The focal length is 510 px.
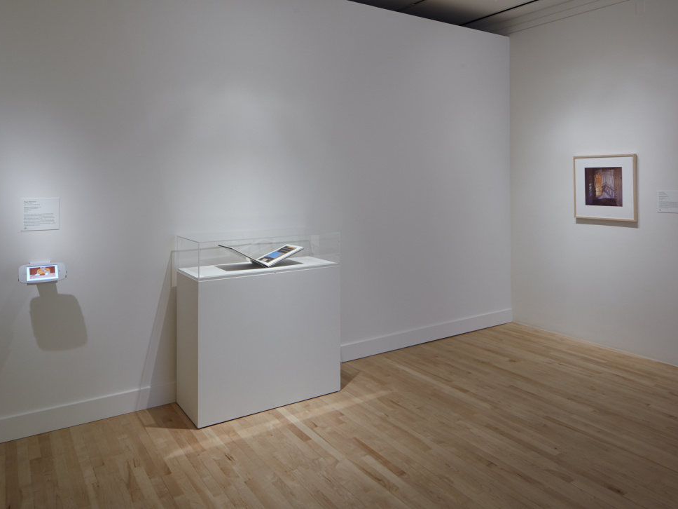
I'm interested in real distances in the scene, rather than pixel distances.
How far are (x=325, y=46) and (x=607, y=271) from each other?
3.16 meters

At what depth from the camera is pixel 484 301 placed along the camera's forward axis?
17.5ft

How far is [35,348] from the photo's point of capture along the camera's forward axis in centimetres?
310

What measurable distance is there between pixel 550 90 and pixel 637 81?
2.66ft

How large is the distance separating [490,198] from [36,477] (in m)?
4.44

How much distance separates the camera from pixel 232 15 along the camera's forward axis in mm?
3617

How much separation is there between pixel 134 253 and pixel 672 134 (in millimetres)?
4182

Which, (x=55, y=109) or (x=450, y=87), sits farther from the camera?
(x=450, y=87)

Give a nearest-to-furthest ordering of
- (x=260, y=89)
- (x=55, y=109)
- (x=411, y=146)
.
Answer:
(x=55, y=109) → (x=260, y=89) → (x=411, y=146)

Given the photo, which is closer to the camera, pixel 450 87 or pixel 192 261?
pixel 192 261

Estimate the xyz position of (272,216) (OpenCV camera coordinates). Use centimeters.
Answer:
(-51, -29, 394)

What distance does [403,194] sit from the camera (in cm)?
466

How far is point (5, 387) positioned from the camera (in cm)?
302

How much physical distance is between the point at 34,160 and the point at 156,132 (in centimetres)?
75

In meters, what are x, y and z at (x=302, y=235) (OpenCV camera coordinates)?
(-0.29, -0.15, 4.08)

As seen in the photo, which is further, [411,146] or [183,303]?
[411,146]

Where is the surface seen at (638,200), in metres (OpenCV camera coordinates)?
(2.53, -0.45, 4.39)

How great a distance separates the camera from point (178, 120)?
11.4ft

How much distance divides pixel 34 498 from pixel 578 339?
449 centimetres

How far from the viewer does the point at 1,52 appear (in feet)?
9.58

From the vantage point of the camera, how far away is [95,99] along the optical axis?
320cm

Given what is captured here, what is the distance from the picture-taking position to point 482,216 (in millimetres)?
5243

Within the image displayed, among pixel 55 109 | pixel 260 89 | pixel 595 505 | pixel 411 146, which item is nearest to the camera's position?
pixel 595 505
